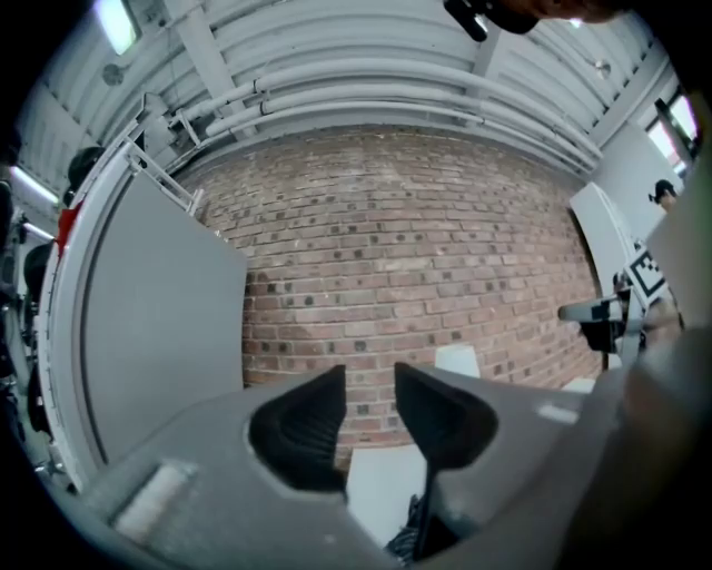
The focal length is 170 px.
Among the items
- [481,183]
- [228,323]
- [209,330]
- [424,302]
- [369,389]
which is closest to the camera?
[209,330]

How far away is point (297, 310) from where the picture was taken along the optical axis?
23.61 inches

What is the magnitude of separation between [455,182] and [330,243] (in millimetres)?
740

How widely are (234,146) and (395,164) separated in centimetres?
129.9

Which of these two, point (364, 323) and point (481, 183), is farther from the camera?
point (481, 183)

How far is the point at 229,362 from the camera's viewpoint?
1.389 feet

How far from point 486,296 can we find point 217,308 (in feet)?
3.172

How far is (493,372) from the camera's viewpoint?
519mm

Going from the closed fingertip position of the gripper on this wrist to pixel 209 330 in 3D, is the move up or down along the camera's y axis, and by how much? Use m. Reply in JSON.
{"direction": "down", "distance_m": 0.085}

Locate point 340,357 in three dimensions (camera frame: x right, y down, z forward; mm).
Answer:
(-77, 269, 554)

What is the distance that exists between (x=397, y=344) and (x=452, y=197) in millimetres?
736

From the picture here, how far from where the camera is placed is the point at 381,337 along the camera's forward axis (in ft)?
1.871

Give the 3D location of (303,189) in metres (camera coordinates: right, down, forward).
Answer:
(-0.298, -0.456, 0.750)

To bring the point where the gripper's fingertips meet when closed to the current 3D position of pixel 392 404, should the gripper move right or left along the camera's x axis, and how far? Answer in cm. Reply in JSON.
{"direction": "right", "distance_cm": 9.4}

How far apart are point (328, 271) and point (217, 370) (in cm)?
50.0

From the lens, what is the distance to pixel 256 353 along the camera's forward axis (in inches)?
21.85

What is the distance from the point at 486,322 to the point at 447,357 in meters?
0.313

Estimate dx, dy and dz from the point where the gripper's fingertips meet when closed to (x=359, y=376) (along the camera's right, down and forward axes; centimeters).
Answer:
(-1.8, 27.9, 42.5)

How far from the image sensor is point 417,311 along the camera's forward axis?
1.943ft

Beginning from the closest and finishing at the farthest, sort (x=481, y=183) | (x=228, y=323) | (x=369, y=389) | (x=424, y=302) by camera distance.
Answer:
(x=228, y=323), (x=369, y=389), (x=424, y=302), (x=481, y=183)

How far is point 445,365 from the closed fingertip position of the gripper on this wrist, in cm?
40.6

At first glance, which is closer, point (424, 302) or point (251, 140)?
point (424, 302)

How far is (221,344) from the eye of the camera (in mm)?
405

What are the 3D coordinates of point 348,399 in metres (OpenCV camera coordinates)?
(-0.049, 0.413, 0.514)

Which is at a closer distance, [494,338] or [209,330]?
[209,330]

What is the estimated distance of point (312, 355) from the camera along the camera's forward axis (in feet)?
1.824

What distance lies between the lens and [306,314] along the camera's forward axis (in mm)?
595
